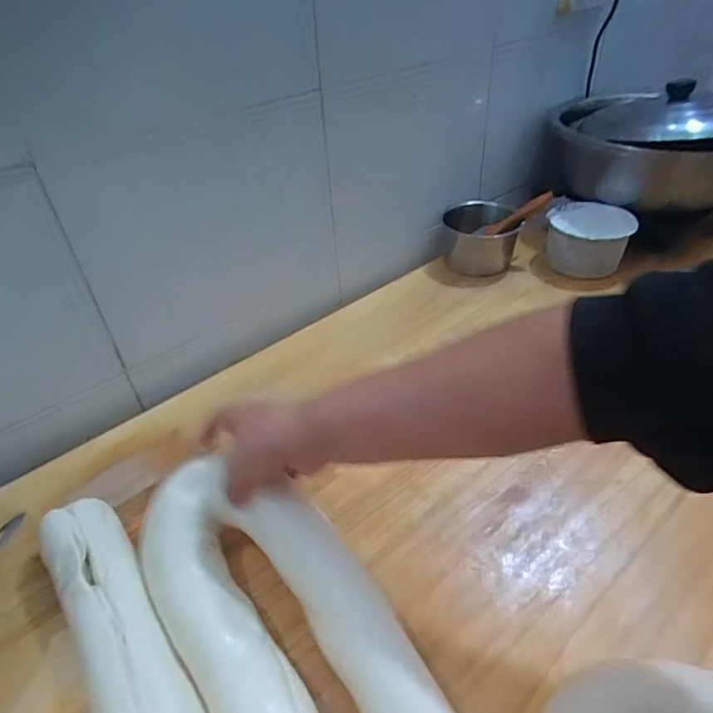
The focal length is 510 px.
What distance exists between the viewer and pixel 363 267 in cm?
91.1

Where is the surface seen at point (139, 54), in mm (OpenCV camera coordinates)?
(-221, -308, 519)

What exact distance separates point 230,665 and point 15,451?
0.371m

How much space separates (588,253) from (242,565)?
2.140ft

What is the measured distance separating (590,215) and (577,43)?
0.306 metres

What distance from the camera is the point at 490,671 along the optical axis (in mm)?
389

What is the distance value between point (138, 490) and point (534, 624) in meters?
0.394

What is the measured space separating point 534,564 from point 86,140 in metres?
0.675

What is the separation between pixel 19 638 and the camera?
419 mm

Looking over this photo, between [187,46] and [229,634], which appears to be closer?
[229,634]

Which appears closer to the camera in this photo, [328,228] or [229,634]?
[229,634]

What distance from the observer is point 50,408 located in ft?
1.875

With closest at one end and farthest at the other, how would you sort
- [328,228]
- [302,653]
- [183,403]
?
[302,653] < [183,403] < [328,228]

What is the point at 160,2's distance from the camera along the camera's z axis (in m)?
0.453

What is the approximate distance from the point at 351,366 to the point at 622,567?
14.06 inches

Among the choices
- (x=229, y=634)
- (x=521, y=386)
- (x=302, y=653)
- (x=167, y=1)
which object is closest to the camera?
(x=521, y=386)

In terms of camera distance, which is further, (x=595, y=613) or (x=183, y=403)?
(x=183, y=403)

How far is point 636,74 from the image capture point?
1086 millimetres

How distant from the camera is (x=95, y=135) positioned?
0.608 meters

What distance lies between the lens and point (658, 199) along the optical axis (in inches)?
31.59

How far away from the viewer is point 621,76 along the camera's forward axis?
1.053m

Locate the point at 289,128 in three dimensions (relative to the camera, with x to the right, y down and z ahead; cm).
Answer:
(-7.9, -27.1, 60.5)

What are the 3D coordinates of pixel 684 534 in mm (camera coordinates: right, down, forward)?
(298, 162, 463)
